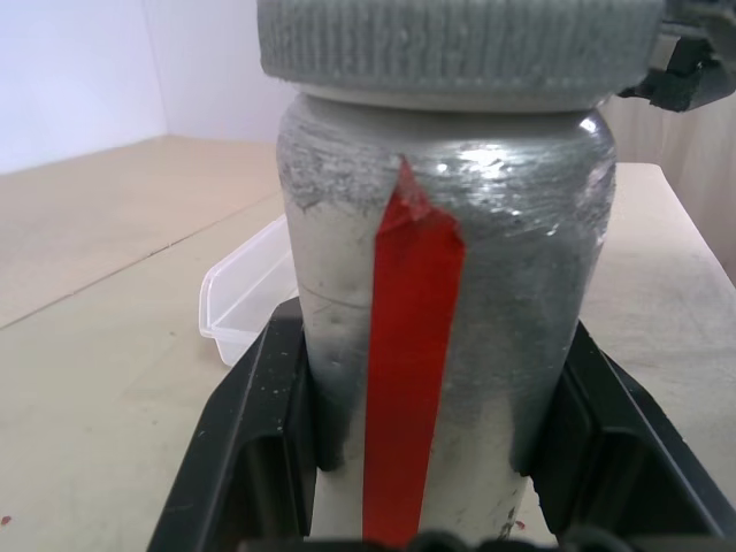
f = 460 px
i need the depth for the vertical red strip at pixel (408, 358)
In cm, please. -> 5.8 cm
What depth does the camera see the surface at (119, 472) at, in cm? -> 16.6 cm
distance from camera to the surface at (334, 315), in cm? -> 6.1 cm
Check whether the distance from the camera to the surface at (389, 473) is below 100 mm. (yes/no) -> yes
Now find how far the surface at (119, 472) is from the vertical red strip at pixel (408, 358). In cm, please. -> 15.9 cm
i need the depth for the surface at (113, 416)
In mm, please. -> 193 mm
